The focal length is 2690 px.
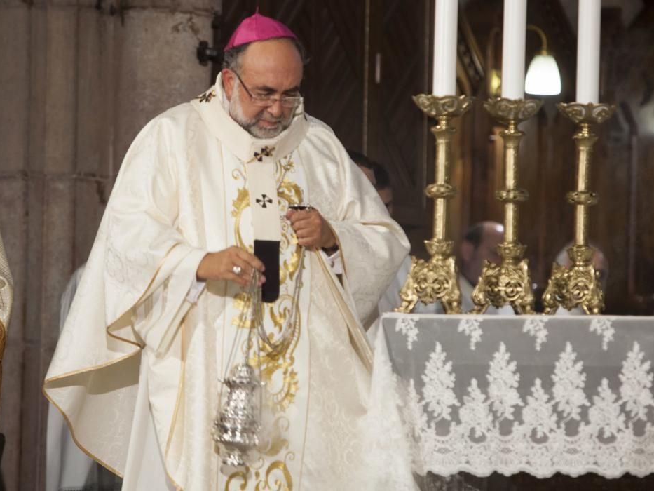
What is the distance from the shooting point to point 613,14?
2164cm

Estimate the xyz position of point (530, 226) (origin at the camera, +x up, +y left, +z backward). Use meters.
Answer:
(0.16, -1.73, -22.80)

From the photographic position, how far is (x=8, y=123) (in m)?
13.4

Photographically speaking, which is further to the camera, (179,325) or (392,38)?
(392,38)

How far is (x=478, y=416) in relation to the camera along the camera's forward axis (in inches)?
301

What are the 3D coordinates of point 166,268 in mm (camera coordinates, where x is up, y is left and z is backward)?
(-71, 487, -8157)

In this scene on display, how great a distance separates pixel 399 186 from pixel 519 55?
811 centimetres

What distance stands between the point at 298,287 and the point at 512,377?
4.07 ft

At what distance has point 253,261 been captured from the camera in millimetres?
7895

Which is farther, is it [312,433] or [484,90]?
[484,90]

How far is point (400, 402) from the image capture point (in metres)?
7.61

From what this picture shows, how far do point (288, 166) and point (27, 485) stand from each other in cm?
478

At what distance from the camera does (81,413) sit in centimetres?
921

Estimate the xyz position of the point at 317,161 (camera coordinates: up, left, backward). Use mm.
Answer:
(285, 31, -9164)

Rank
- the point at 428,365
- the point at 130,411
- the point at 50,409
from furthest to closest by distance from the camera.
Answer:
the point at 50,409
the point at 130,411
the point at 428,365

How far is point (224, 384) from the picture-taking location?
8.20 metres

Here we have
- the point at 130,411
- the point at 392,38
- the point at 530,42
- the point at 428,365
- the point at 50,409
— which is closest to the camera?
the point at 428,365

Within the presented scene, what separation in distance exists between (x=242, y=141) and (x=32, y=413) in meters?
4.91

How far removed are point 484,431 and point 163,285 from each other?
1.23m

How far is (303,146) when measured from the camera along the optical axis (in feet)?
30.1

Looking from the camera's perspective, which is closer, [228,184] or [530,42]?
[228,184]

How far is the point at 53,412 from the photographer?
40.8 feet

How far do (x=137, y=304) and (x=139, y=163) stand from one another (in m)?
0.48
